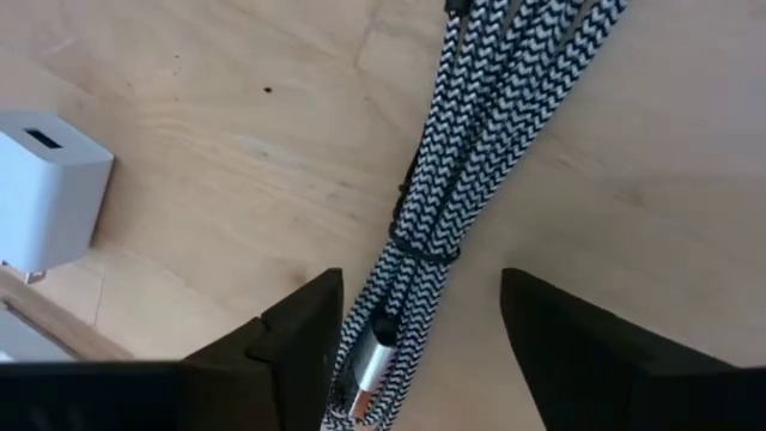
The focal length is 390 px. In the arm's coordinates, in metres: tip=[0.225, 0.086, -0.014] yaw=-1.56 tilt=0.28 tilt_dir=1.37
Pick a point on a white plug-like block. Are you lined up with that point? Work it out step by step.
White plug-like block: at (54, 162)
Spot straight below the gripper: (421, 284)
Offset right in the picture: about -0.107 m
Offset up in the picture: about 0.032 m
Picture right, in the arm's axes = (cos(yaw), sin(yaw)) = (cos(-1.56), sin(-1.56)) = (0.011, -1.000)
Picture up, in the arm's axes = (-sin(yaw), cos(yaw)) = (1.000, 0.011)
Move = offset right * picture right + offset up * picture up = -0.107 * (0.011, -1.000) + 0.032 * (1.000, 0.011) = (0.031, 0.107) m
Goal = tip + move = (0.225, 0.086) + (0.031, 0.107) = (0.256, 0.193) m
Distance to move = sqrt(0.031^2 + 0.107^2) = 0.111 m
Lined up (within 0.02 m)? 0.111 >= 0.02, so no
